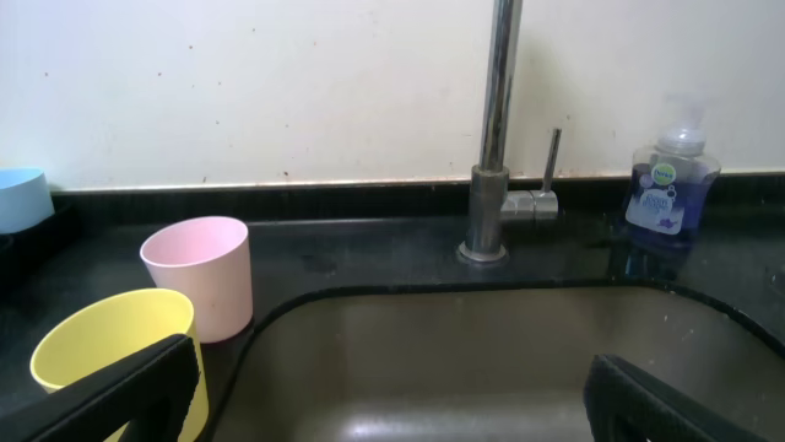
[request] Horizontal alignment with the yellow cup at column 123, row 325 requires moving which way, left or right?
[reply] Left
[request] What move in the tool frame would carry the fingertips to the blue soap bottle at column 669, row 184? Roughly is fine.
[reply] 0.28 meters right, then 0.08 meters down, then 0.31 meters forward
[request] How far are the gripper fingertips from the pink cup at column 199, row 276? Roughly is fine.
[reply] 0.23 meters
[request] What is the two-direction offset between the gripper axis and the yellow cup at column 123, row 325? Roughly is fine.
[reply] 0.17 meters left, then 0.10 meters down
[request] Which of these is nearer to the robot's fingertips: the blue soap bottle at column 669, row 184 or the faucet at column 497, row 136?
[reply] The faucet
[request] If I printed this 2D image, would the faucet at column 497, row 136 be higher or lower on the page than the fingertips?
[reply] Higher
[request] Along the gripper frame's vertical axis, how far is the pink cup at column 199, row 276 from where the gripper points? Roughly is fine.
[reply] 0.09 meters down
